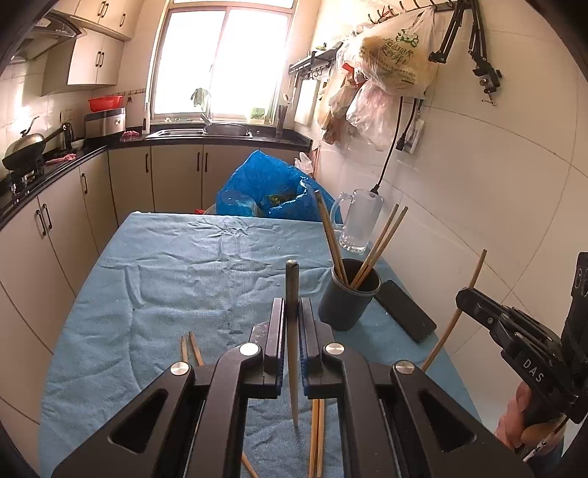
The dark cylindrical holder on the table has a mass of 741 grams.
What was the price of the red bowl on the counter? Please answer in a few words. The photo cannot tell.
Depth to the surface at [391, 247], please. A rough figure will do. 716mm
What is the distance between the camera and the table at [165, 257]? A rough figure will do. 423mm
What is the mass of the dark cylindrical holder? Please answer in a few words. 741 grams
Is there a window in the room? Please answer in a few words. Yes, there is.
What is the distance between the camera and the surface at [319, 328]? A rough figure will do. 94mm
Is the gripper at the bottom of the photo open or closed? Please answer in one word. Closed
Between the surface at [240, 134] and the surface at [368, 146], what's closest to the camera? the surface at [368, 146]
